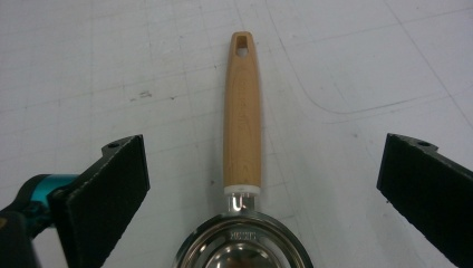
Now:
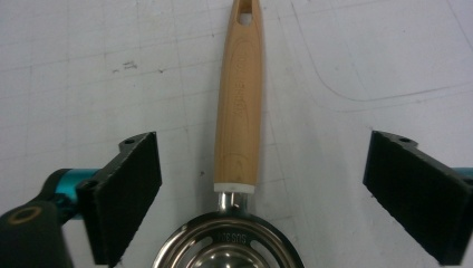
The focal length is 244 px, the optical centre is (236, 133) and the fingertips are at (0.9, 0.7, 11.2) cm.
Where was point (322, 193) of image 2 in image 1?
[320, 193]
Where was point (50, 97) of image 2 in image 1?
[76, 125]
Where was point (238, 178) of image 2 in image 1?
[245, 180]
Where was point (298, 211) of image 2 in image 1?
[299, 210]
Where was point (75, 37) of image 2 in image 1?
[97, 74]
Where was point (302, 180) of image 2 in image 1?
[301, 183]
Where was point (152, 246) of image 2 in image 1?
[169, 250]
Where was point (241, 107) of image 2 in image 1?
[244, 122]
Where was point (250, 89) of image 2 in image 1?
[250, 107]
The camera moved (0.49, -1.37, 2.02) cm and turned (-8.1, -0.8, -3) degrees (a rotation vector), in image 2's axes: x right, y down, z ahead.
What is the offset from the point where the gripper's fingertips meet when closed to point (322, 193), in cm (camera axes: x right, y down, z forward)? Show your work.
Same point in image 1: (320, 193)
Lens distortion: small
With the camera's turn undone = (320, 193) rotated by (8.1, 0.8, 3) degrees = (319, 162)
Shift in y = 162 - 193 = -31 px
Pixels from centre = 162 - 133 = 29 px
Depth = (focal length * move down - pixels from centre * move ahead) / shift = (244 * (-1.37) - 29 * 2.02) / (-31) = (-334.28 - 58.58) / (-31) = -392.86 / (-31) = 12.7 cm
Right of the camera = (x - centre x) * depth / focal length = (322 - 236) * 12.7 / 244 = 4.5 cm
Down from the camera = (y - centre y) * depth / focal length = (193 - 133) * 12.7 / 244 = 3.1 cm
Offset = (right, down, depth) - fingertips = (4.5, 3.1, 12.7) - (0.9, 0.7, 11.2) = (3.6, 2.4, 1.5) cm
If I closed now, would that point be between the fingertips? no
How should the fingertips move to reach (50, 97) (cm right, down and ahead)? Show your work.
Same point in image 1: (76, 125)
Lens distortion: small
With the camera's turn undone = (76, 125) rotated by (8.1, 0.8, 3) degrees = (80, 82)
Shift in x = 80 - 50 = 30 px
Pixels from centre = 80 - 236 = -156 px
Depth = (focal length * move right - pixels from centre * move ahead) / shift = (244 * 0.49 - (-156) * 2.02) / 30 = (119.56 - (-315.12)) / 30 = 434.68 / 30 = 14.5 cm
Right of the camera: about -11.2 cm
Down from the camera: about -2.2 cm
Offset = (right, down, depth) - fingertips = (-11.2, -2.2, 14.5) - (0.9, 0.7, 11.2) = (-12.1, -2.9, 3.3) cm
If I closed now, would that point be between the fingertips? no
